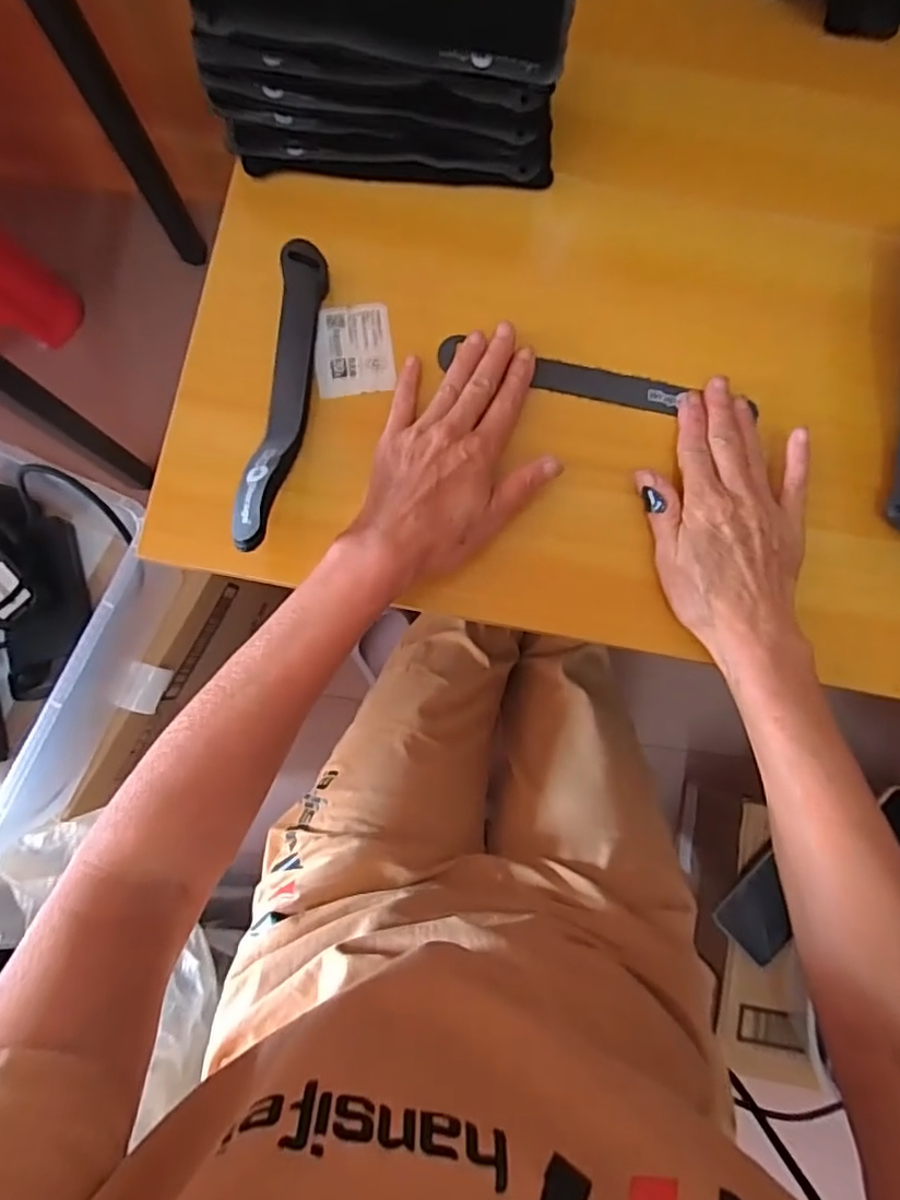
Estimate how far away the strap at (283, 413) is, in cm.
36.8
